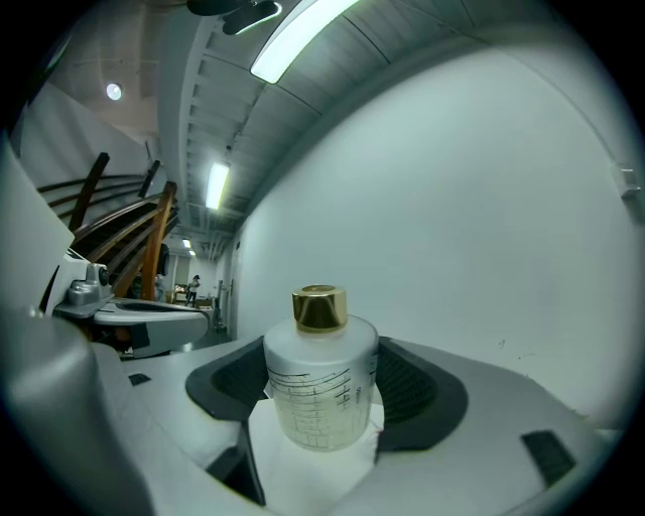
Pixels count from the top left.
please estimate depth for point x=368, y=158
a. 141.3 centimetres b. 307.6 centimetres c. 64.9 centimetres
c. 64.9 centimetres
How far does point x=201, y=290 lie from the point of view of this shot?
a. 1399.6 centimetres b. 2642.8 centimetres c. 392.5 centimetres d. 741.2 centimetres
c. 392.5 centimetres
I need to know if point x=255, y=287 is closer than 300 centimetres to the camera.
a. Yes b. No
a. Yes
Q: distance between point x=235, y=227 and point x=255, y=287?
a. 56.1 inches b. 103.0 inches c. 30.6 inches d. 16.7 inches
b. 103.0 inches
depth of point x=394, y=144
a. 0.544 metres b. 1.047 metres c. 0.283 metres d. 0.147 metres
a. 0.544 metres
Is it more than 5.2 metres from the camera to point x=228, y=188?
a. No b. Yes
a. No
